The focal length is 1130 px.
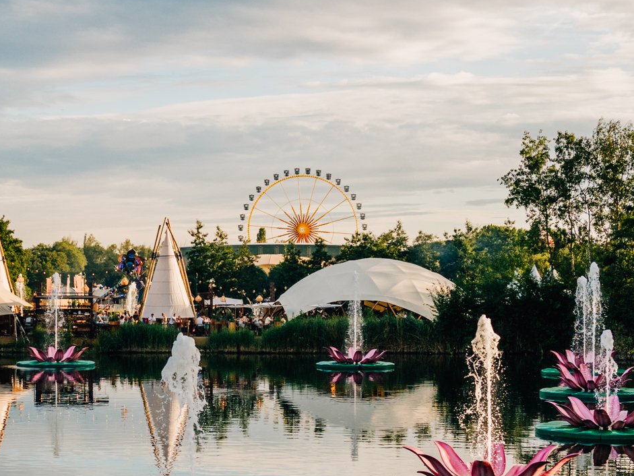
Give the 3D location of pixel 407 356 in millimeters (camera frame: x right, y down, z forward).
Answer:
(3372, 4464, 42796)

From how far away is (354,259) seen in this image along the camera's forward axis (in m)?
56.0

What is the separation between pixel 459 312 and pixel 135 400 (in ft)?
68.2

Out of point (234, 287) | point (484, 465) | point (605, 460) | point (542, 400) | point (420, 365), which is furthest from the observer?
point (234, 287)

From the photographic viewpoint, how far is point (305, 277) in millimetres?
55374

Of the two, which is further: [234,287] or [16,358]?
[234,287]

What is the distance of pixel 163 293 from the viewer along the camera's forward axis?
47534 millimetres

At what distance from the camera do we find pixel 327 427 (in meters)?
19.7

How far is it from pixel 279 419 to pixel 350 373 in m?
13.5

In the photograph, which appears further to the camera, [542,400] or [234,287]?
[234,287]

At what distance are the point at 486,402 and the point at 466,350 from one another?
685 inches

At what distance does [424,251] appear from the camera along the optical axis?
71826mm

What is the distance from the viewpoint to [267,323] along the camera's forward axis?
1986 inches

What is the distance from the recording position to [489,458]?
43.0 ft

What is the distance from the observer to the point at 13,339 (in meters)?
43.5

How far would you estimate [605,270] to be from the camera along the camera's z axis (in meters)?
43.7

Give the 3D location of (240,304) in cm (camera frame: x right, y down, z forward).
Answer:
(-400, 346, 5867)

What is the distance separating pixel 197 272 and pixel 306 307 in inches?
608

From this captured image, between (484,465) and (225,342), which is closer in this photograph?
(484,465)

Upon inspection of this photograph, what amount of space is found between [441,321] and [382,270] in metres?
8.20

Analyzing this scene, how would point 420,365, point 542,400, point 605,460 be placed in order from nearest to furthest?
point 605,460, point 542,400, point 420,365

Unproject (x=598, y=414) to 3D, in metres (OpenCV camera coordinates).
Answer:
(4.45, 2.83, 18.33)

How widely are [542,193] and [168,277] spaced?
707 inches
